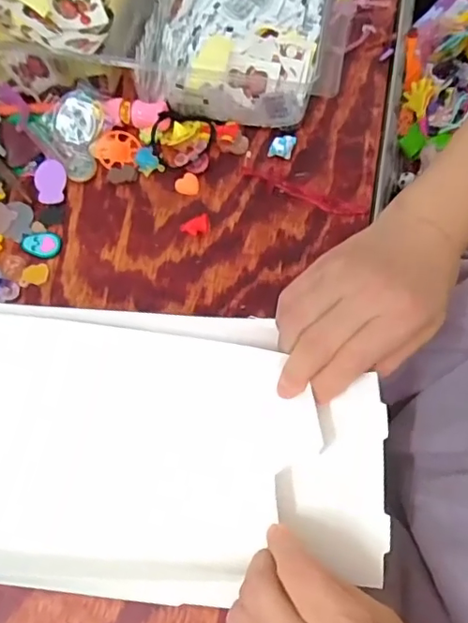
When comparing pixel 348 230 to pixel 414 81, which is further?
pixel 414 81

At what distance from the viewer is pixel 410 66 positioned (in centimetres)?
74.3

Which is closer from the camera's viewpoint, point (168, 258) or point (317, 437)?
point (317, 437)

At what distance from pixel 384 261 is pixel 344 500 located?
144 mm

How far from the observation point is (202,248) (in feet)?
1.311

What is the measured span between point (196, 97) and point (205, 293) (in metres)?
0.149

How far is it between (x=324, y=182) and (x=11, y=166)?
237 millimetres

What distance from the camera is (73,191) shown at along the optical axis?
0.423 metres

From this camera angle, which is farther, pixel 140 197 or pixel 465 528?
pixel 140 197

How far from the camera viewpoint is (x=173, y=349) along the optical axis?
1.114 feet

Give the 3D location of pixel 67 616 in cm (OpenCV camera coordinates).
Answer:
(-9.7, 17.9, 30.0)

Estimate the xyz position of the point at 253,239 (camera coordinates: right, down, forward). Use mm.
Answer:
(15, -51, 399)

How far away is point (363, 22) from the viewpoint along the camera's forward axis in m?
0.479

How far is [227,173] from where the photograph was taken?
43.4 centimetres

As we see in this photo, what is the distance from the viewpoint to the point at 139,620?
0.300 m

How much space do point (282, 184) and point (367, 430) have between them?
199 millimetres

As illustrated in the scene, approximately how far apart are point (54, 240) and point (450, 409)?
30.8 cm

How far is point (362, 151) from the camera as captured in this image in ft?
1.407

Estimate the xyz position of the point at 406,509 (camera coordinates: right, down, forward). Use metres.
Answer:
(0.126, 0.144, 0.381)

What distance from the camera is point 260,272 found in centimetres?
39.0

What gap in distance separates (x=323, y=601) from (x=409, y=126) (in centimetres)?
64.0

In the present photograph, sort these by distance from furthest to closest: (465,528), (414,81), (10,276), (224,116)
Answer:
1. (414,81)
2. (224,116)
3. (10,276)
4. (465,528)

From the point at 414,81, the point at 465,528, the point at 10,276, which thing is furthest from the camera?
the point at 414,81
